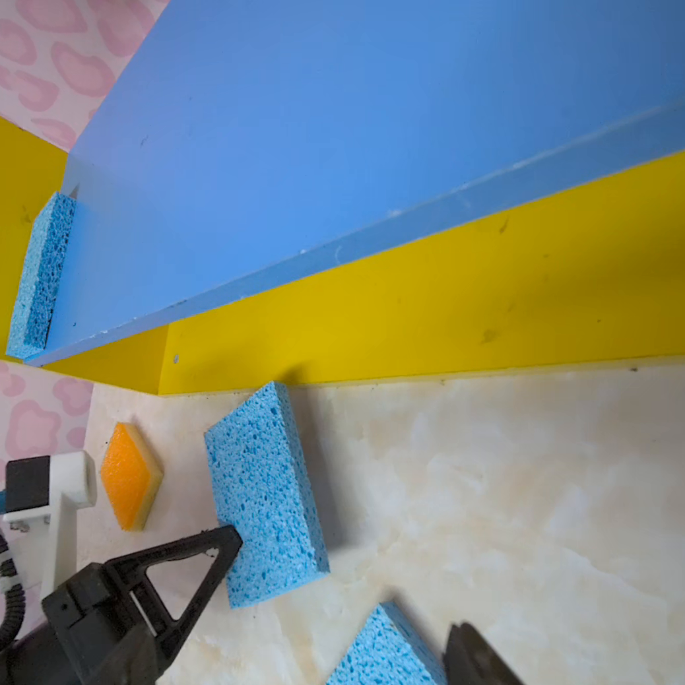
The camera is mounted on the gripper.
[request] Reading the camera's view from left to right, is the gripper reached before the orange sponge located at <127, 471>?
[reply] no
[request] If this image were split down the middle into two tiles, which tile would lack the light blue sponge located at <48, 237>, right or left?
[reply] right
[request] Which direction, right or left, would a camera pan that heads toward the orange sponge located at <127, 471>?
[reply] left
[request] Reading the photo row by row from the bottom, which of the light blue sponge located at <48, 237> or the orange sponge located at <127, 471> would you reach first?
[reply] the orange sponge
